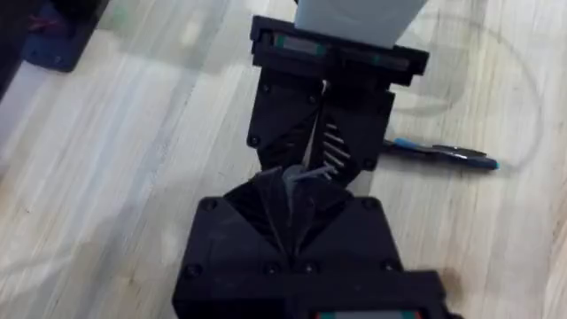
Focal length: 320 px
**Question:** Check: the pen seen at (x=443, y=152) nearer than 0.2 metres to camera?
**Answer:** No

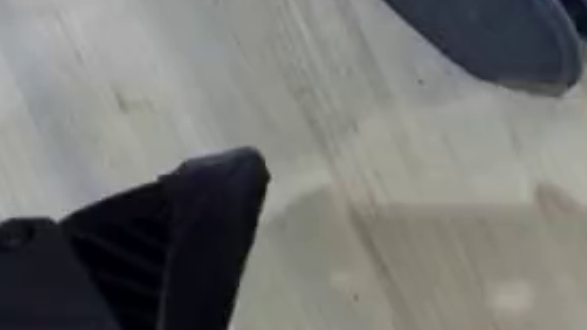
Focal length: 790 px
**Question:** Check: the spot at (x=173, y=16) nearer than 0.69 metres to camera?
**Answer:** Yes

